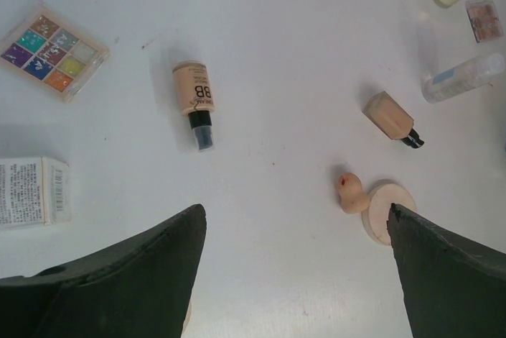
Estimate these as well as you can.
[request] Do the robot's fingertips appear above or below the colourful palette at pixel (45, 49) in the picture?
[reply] below
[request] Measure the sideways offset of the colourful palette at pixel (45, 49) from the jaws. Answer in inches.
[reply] 9.8 in left
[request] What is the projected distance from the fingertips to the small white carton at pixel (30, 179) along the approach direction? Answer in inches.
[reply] ~2.8 in
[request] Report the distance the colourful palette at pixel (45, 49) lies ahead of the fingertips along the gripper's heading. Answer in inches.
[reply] ~8.1 in
